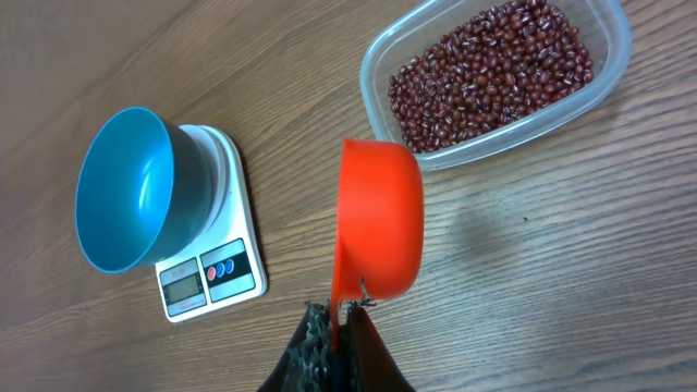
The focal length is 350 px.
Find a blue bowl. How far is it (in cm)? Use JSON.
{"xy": [144, 196], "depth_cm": 42.1}
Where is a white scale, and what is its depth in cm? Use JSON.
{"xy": [211, 277], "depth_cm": 38.9}
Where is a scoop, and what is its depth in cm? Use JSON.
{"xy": [393, 239], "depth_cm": 9.0}
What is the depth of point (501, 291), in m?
0.267
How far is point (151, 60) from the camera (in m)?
0.547
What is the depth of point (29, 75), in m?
0.583
